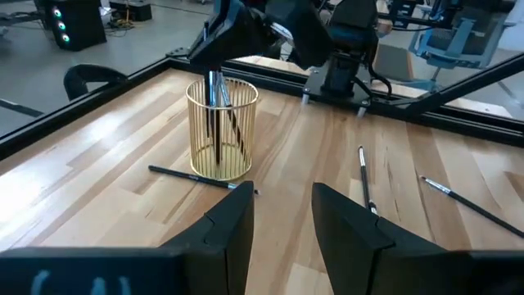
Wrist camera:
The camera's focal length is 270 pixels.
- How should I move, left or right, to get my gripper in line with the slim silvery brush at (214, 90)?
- Hmm, left.
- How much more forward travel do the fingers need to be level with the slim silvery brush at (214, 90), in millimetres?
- Roughly 197 millimetres ahead of the tips.
